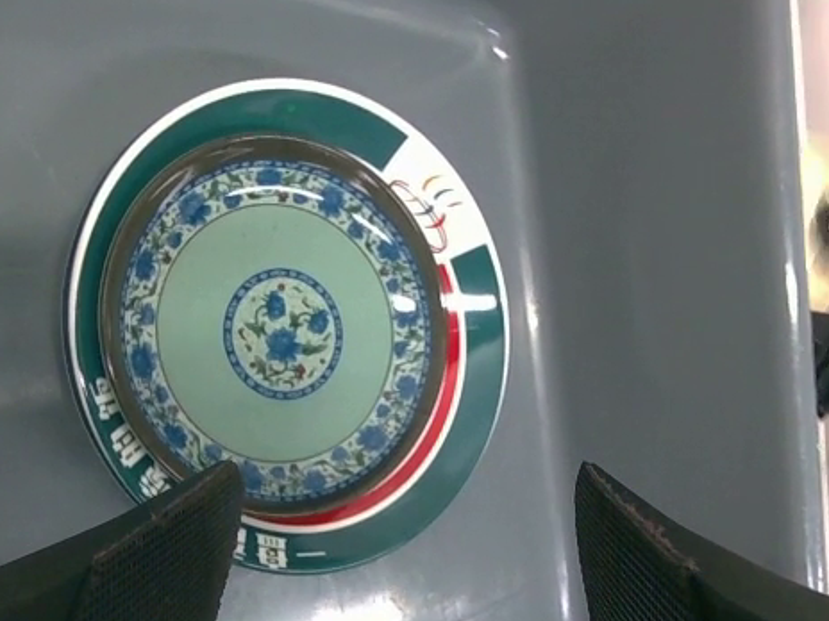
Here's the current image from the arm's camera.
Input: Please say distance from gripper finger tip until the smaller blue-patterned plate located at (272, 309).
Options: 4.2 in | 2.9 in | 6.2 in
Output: 6.2 in
